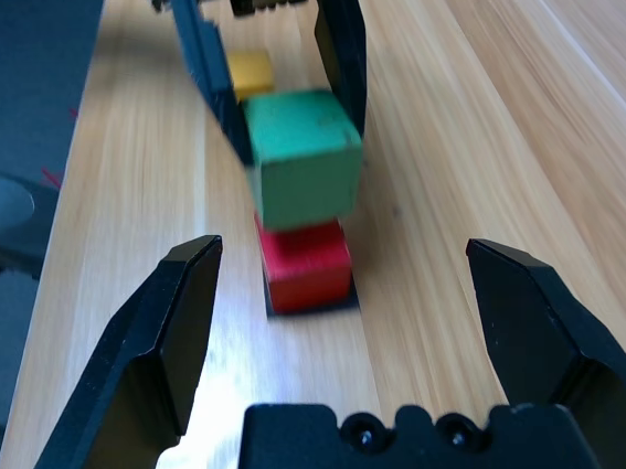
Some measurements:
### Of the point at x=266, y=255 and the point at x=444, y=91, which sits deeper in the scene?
point at x=444, y=91

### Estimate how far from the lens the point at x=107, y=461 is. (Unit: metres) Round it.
0.07

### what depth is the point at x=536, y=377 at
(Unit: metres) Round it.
0.09

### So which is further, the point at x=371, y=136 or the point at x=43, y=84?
point at x=43, y=84

